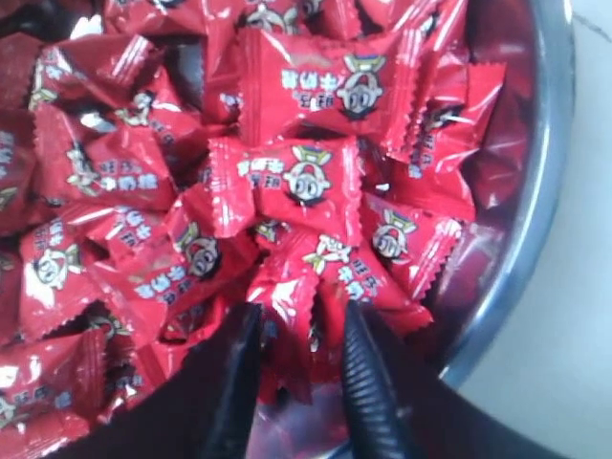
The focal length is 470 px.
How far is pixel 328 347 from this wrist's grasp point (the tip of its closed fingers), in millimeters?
14

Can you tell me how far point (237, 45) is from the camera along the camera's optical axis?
12.2 cm

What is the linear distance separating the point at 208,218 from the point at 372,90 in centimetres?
5.7

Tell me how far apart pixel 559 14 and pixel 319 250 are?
0.262 ft

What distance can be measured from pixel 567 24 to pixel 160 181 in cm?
10.9

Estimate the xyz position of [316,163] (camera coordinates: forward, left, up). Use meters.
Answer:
(0.124, -0.003, 0.012)

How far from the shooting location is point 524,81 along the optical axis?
0.12m

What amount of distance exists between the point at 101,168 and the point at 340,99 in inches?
2.61

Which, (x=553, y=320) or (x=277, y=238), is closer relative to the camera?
(x=277, y=238)

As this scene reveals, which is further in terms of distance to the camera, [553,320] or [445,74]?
[553,320]

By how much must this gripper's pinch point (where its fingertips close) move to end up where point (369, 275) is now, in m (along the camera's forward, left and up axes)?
(0.008, -0.018, 0.014)

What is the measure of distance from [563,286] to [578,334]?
18mm

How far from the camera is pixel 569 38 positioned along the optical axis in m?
0.11

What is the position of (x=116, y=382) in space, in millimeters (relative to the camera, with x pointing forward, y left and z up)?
(149, 59, -54)

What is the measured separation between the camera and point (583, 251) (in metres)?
0.16

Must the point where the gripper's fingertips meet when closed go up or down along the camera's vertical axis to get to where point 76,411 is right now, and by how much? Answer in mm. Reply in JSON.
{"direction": "down", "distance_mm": 27}

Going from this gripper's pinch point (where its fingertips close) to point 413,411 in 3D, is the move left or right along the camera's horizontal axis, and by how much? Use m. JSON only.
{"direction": "right", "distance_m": 0.017}

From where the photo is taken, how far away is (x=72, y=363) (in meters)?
0.13

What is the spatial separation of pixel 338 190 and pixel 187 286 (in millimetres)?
49

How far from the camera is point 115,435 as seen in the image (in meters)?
0.06

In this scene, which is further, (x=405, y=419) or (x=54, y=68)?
(x=54, y=68)

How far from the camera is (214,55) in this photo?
0.410ft

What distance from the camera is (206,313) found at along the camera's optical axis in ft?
0.46

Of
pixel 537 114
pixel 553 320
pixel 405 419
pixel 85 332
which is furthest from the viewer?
pixel 553 320

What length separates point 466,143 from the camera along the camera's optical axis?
5.08 inches

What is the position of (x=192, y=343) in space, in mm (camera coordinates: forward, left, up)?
(130, 31, -37)

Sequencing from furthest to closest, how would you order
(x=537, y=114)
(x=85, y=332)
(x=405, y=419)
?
(x=85, y=332), (x=537, y=114), (x=405, y=419)
